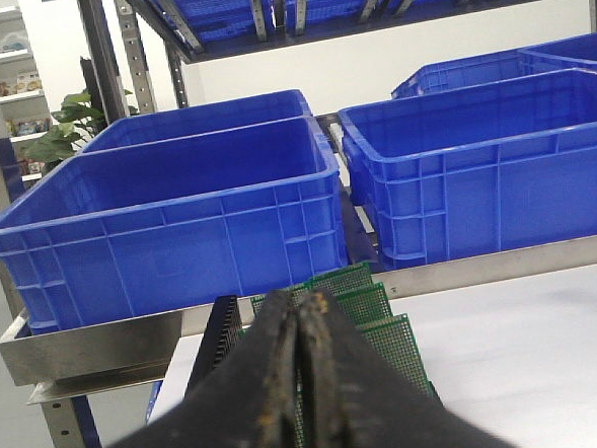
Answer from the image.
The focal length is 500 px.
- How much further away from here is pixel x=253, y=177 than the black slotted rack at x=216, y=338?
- 18.1 inches.
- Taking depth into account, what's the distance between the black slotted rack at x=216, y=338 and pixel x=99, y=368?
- 11.1 inches.
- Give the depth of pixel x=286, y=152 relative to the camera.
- 33.1 inches.
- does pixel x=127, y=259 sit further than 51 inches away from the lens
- Nope.
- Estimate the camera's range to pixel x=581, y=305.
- 21.0 inches.
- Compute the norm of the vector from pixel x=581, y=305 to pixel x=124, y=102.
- 39.5 inches.
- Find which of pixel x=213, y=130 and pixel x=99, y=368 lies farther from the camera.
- Pixel x=213, y=130.
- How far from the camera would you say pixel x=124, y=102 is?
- 45.4 inches.
